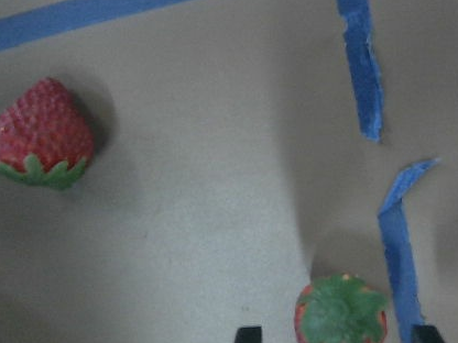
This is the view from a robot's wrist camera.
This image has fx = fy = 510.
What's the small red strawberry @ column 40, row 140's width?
About 2.9 centimeters

